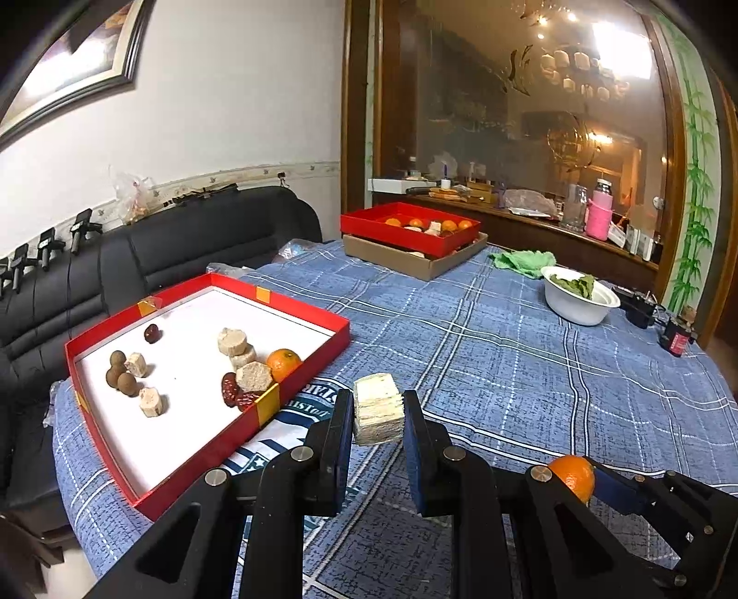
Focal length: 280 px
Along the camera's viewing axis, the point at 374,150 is 1.135 meters out.
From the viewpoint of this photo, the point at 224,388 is 0.212 meters away.
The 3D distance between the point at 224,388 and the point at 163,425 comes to 0.067 meters.
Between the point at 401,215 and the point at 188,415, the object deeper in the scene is the point at 401,215.
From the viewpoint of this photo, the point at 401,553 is 0.124 meters away.
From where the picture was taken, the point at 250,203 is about 1.116 meters away.
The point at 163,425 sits 0.178 meters from the camera.
